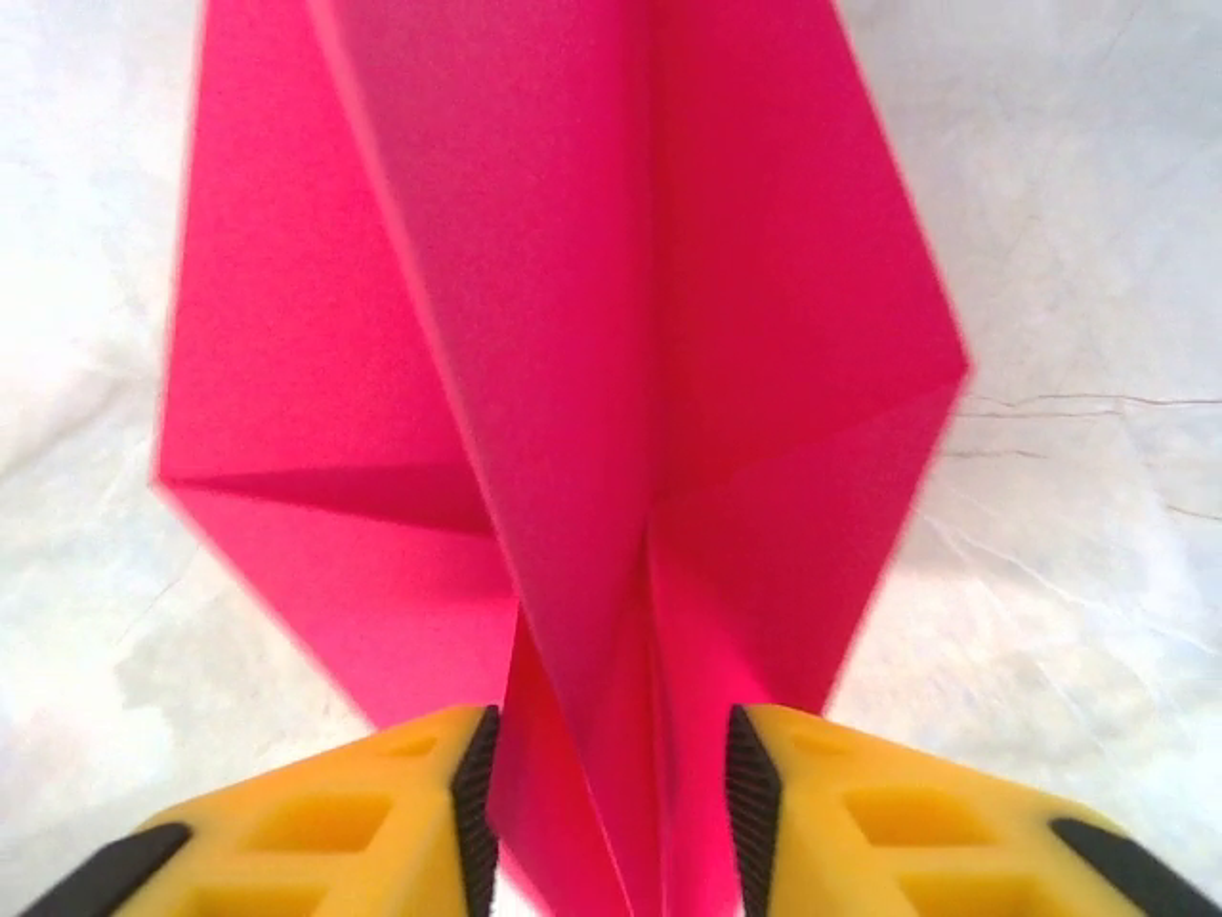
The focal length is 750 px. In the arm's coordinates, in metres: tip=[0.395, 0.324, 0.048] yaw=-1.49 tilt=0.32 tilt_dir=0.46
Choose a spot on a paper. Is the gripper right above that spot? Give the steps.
Paper: pixel (430, 457)
Spot straight below the gripper: (614, 744)
Error right in the image ≈ -0.027 m
Error up in the image ≈ 0.033 m
Image right, in the arm's axes = (cos(yaw), sin(yaw)) = (cos(-1.49), sin(-1.49)) = (0.081, -0.997)
Image up, in the arm's axes = (-sin(yaw), cos(yaw)) = (0.997, 0.081)
Move = error right × image right + error up × image up = -0.027 × (0.081, -0.997) + 0.033 × (0.997, 0.081) = (0.031, 0.030) m
New position = tip + move = (0.395, 0.324) + (0.031, 0.030) = (0.426, 0.354) m
Length of the move = √(0.031² + 0.030²) = 0.043 m
Lined up (within 0.02 m)? 0.043 ≥ 0.02, so no
